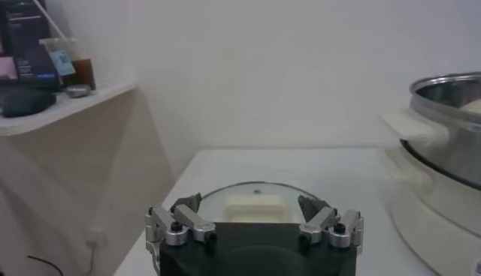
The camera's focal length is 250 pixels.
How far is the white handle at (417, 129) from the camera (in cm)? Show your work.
Real size ≈ 7.7 cm
Edges: (385, 113), (444, 143)
Size in pixels = √((444 - 385)² + (143 - 113)²) = 66 px
Depth = focal length · real size / size in pixels = 250 · 7.7 / 66 = 29.2 cm
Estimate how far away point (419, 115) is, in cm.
29.4
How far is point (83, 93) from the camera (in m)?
0.548
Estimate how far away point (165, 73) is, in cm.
66.9
